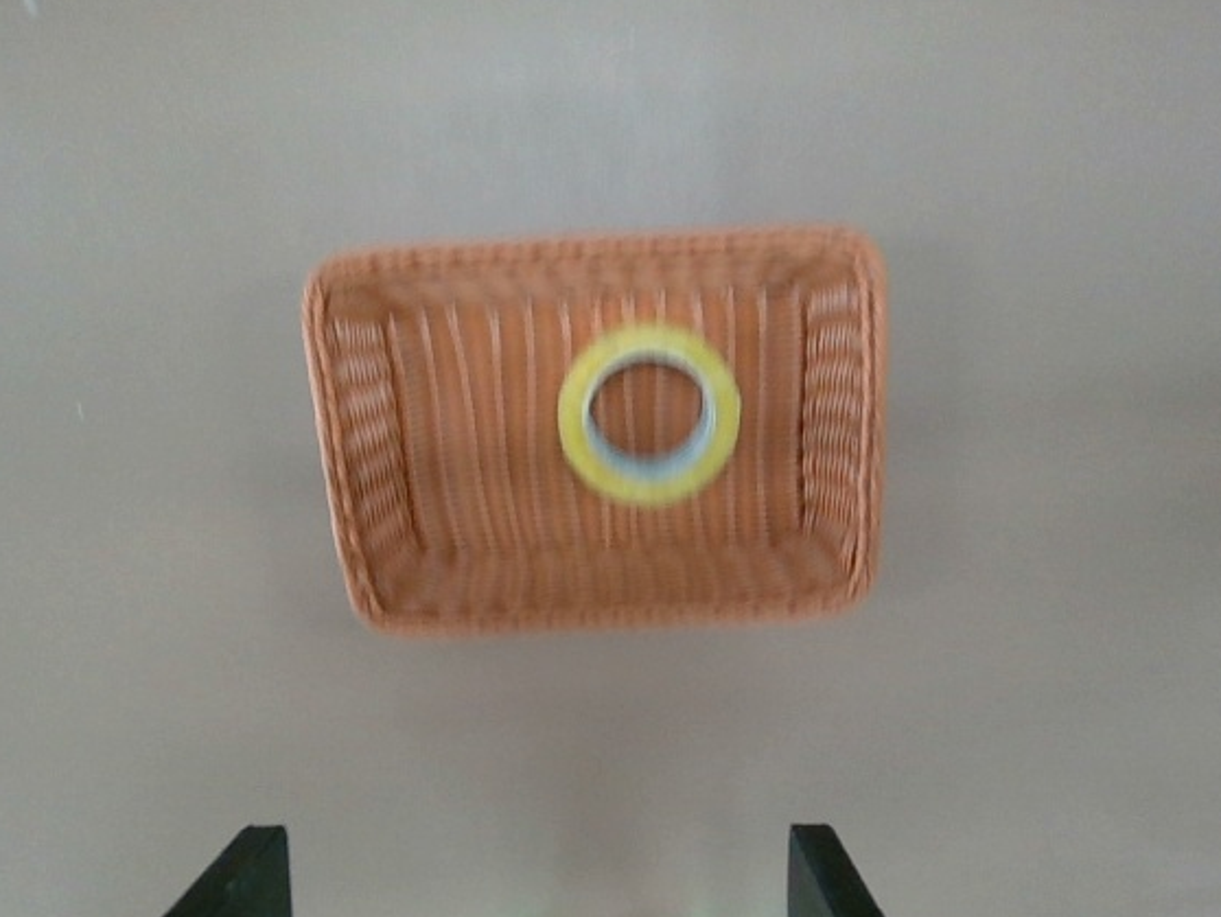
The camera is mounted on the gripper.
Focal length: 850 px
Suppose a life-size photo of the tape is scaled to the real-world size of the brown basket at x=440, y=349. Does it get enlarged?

yes

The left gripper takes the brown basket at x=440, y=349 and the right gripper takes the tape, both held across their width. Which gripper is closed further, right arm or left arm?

right arm

